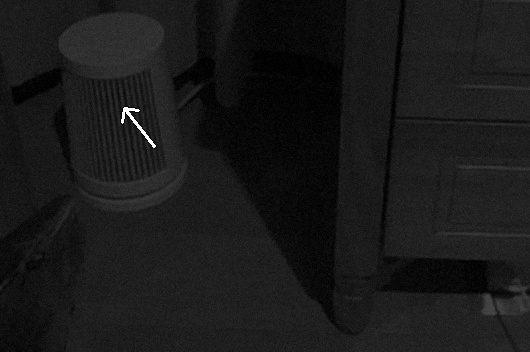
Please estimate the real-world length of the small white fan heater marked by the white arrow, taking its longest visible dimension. 218mm
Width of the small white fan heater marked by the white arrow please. 117mm
